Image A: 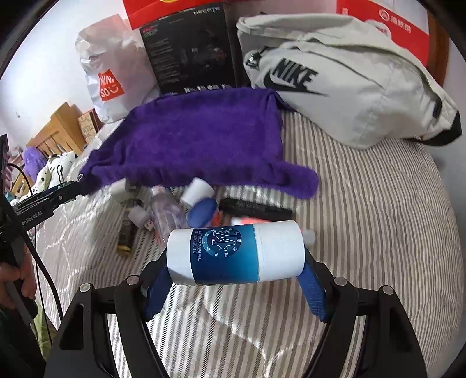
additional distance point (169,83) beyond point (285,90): 11 cm.
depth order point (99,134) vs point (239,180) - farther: Point (99,134).
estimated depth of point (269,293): 15 cm.
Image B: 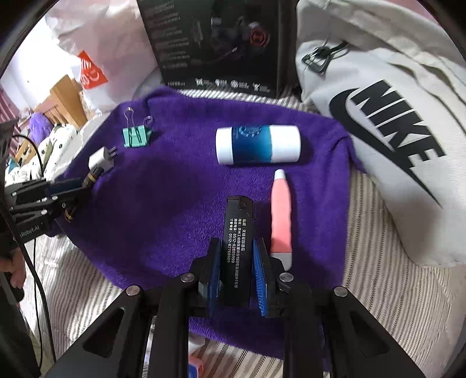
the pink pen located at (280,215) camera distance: 14 cm.
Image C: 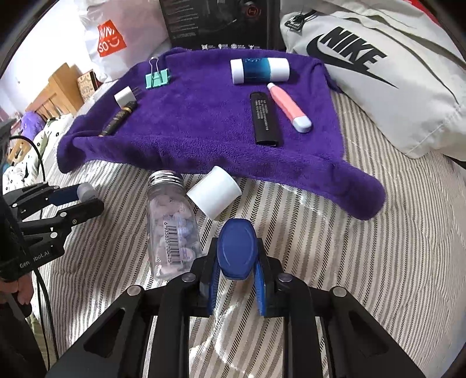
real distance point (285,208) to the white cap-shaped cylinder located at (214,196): 6 cm.
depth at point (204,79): 22 cm.
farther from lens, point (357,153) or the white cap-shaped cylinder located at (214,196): Point (357,153).
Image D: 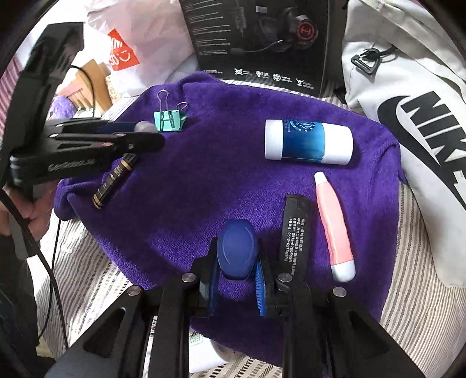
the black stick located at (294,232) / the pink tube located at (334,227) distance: 3 cm.
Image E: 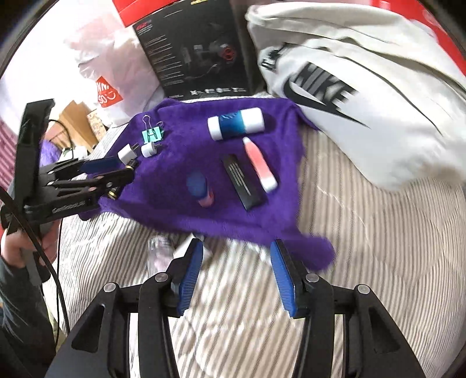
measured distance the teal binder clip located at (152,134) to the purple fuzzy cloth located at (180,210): 17 cm.
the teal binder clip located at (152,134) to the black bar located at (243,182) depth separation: 9 cm.
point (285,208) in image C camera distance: 14 cm.
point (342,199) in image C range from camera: 13 cm.
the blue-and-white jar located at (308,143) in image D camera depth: 13 cm.
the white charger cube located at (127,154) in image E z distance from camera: 27 cm.
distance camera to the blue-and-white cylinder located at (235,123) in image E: 23 cm.
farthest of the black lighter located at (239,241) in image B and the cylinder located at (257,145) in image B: The cylinder.
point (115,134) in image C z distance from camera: 19 cm.
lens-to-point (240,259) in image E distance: 18 cm.
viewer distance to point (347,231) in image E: 16 cm.
